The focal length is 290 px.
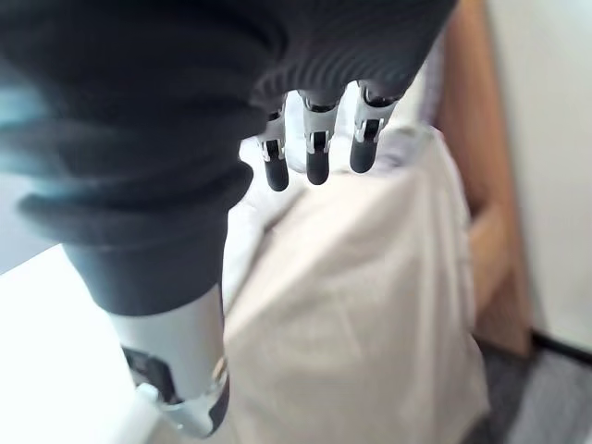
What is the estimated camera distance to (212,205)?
0.223 ft

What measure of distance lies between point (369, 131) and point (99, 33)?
0.143m

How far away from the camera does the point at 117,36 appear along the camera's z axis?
4.2 cm

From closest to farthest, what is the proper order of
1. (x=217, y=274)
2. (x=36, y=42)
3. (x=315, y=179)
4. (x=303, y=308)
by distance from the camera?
(x=36, y=42)
(x=217, y=274)
(x=315, y=179)
(x=303, y=308)

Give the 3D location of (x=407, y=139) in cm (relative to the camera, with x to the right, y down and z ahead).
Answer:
(22.2, -17.1, 51.8)

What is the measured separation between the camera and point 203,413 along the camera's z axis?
0.350 ft

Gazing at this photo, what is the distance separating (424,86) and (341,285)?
0.390 meters

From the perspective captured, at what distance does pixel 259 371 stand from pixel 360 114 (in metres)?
0.326

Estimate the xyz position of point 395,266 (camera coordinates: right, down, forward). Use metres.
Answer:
(0.186, 0.050, 0.479)

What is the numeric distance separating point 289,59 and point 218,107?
0.86 inches

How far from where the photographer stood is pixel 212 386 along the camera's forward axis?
104 millimetres

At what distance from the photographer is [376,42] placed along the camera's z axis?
69mm

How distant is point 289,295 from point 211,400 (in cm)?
29.2

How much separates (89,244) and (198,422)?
0.082m

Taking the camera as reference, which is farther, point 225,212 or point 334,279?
point 334,279

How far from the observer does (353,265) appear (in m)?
0.442

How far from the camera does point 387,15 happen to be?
0.211ft

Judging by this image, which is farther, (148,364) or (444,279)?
(444,279)

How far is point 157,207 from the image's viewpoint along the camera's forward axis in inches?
2.42

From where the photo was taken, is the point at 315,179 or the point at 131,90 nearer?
the point at 131,90

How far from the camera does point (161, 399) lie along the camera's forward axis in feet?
0.321

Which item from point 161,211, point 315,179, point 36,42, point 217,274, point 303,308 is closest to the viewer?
point 36,42

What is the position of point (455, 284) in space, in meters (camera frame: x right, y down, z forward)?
(0.334, 0.093, 0.564)
